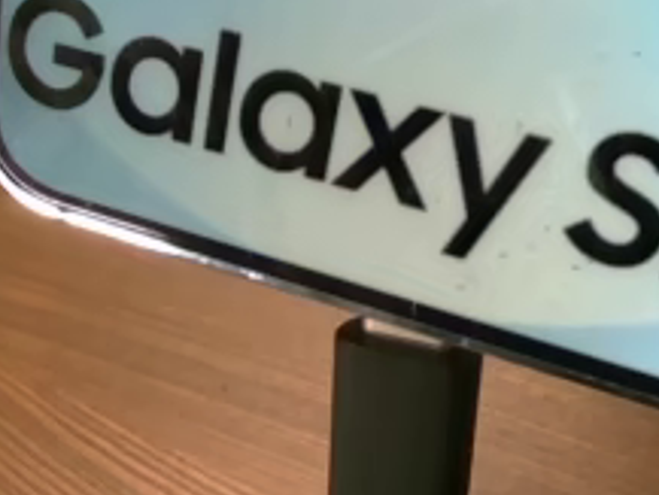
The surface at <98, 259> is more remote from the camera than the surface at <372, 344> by 16.5 inches.
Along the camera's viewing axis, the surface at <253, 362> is 17.5 inches out.
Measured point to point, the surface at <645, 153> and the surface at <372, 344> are 1.4 inches apart.
